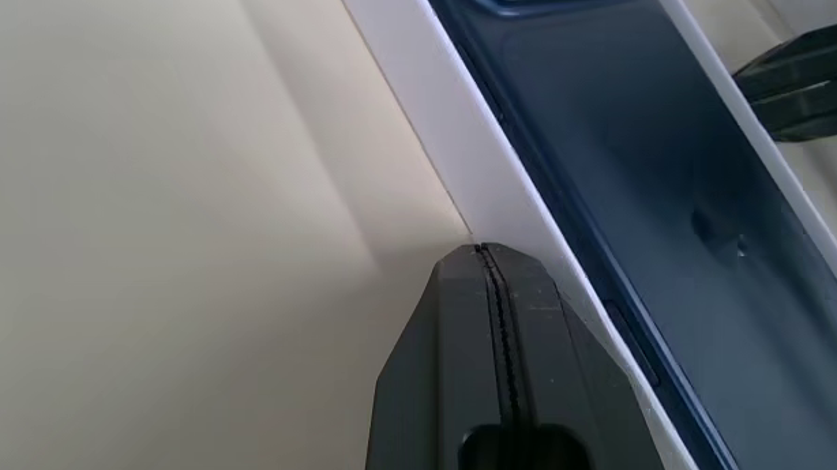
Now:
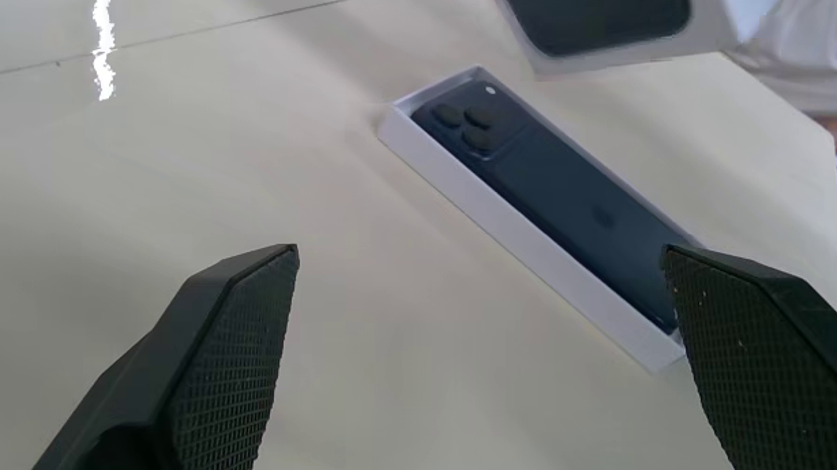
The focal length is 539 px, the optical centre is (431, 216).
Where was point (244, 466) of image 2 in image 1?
on the gripper
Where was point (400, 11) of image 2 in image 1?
out of view
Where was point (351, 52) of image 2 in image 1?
out of view
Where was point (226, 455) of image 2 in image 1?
on the gripper
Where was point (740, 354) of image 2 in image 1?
on the gripper
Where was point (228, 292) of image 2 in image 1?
on the gripper
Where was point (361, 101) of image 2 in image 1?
out of view
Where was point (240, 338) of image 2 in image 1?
on the gripper
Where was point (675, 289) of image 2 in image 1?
on the gripper
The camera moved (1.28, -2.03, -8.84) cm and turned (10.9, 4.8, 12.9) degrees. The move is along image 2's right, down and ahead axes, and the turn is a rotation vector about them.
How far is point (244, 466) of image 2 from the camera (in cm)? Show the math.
Same point in image 1: it moves with the camera, so can't triangulate
Estimated depth ~ 7.5 cm
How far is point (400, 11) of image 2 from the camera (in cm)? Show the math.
Same point in image 1: out of view, so can't triangulate
Estimated depth ~ 35.3 cm
